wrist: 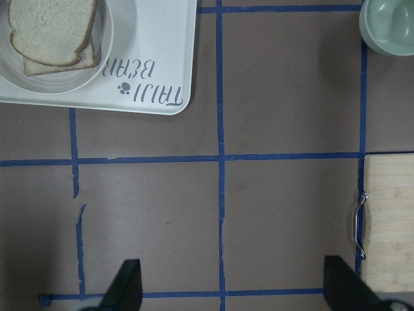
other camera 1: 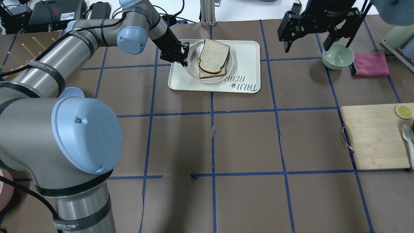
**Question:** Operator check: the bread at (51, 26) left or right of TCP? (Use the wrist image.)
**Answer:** Left.

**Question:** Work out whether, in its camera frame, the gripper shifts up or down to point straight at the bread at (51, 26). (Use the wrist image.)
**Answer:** Up.

